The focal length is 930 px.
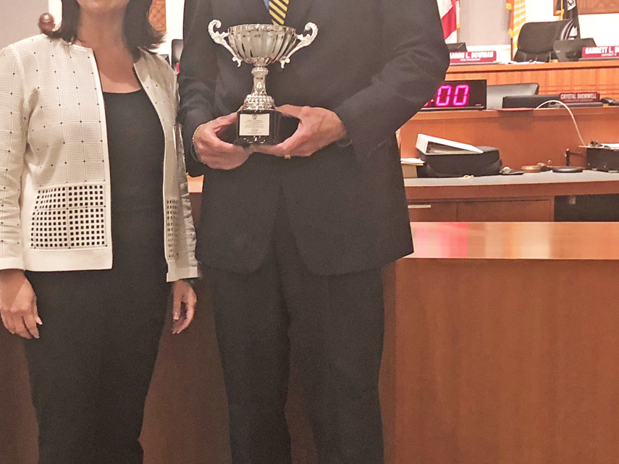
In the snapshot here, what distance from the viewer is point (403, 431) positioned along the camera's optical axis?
199cm

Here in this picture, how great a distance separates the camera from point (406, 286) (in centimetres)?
194

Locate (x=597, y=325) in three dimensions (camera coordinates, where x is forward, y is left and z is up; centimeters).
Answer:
(195, -55, -18)

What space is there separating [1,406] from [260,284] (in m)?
0.76

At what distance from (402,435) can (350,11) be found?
0.92 m

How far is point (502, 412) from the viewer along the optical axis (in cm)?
199

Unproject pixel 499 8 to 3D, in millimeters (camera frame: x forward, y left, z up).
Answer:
(8898, -1716, 2061)

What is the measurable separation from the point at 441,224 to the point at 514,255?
1.44 feet

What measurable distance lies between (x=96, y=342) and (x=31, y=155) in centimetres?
34

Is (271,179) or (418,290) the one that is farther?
(418,290)

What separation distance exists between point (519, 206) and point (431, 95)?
5.07ft

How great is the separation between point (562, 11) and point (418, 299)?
23.5 ft

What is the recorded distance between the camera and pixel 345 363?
5.21ft

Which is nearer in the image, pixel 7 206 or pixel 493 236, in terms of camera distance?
pixel 7 206

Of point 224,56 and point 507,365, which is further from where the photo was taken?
point 507,365

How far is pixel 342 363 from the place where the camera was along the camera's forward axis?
1.59 metres

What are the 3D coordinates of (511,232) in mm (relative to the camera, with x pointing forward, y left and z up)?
(2233, -451, 2)

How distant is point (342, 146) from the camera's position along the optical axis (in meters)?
1.50

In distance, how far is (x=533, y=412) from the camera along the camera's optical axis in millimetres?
1984

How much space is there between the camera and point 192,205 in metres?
1.88

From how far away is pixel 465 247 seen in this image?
80.3 inches
